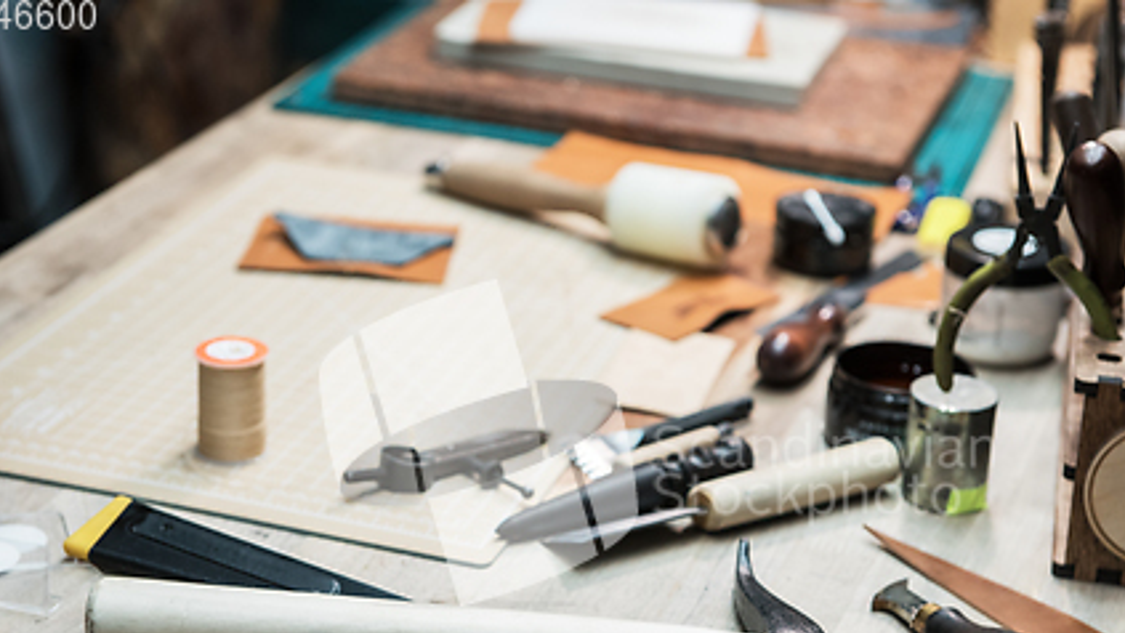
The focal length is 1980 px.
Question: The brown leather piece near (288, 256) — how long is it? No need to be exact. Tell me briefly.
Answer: I'd say 0.12 m.

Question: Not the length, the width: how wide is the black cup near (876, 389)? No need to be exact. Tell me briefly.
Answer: I'd put it at 0.06 m.

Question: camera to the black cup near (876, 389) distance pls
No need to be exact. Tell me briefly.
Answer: It's about 0.91 m away.

